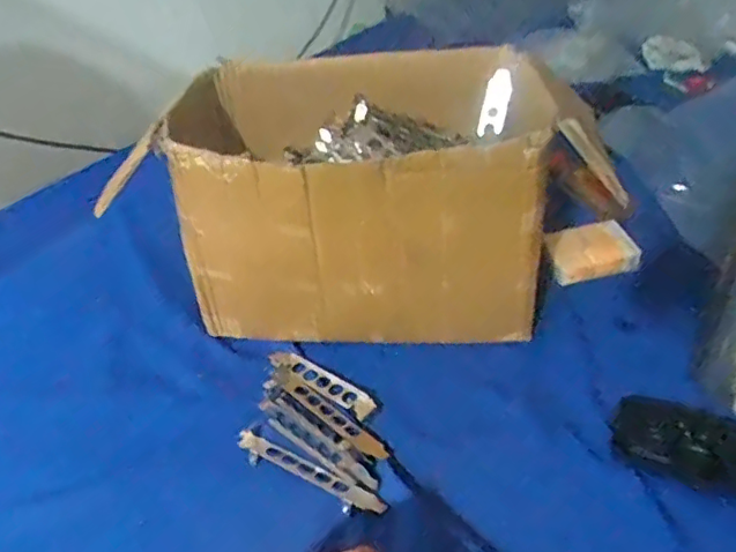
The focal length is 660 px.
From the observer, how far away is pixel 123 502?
48.6 centimetres

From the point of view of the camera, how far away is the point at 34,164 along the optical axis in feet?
3.269

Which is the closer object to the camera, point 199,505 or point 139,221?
point 199,505

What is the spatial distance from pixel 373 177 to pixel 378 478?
0.213m

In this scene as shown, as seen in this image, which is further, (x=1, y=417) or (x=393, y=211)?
(x=1, y=417)

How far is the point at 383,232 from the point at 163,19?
153.2 centimetres

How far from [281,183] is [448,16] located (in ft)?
3.255

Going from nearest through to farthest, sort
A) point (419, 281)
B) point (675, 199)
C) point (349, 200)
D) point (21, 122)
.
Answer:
point (349, 200) < point (419, 281) < point (675, 199) < point (21, 122)

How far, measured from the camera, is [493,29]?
1187 mm

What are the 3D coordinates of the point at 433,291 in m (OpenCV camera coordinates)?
(0.053, 0.013, 0.537)

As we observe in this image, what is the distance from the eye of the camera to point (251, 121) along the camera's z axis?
660mm

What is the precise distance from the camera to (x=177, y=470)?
1.651 feet

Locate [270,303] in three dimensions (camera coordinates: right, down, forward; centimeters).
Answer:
(-8.3, 2.3, 56.2)

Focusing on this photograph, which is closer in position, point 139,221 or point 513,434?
point 513,434

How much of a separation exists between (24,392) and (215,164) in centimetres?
28.6

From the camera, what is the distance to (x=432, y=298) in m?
0.543

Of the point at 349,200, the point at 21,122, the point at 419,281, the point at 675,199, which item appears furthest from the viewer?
the point at 21,122

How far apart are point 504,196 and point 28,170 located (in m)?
0.816

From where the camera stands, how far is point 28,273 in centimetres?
75.0

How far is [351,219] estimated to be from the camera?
48.9 centimetres

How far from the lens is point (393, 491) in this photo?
460 millimetres

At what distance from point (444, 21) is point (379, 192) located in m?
1.000

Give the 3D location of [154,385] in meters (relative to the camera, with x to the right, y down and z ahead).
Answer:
(-0.185, 0.094, 0.566)
